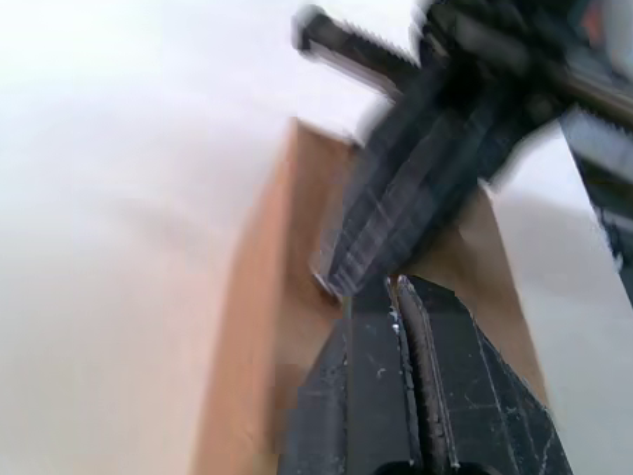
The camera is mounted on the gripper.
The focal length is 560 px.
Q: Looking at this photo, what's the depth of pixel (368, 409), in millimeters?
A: 62 mm.
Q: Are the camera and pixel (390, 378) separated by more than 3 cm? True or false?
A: True.
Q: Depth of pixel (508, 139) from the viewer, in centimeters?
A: Roughly 13.9 cm from the viewpoint.
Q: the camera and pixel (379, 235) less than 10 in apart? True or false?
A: True.
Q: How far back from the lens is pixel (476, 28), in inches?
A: 5.7 in.
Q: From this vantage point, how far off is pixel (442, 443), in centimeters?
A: Estimated at 5.9 cm.
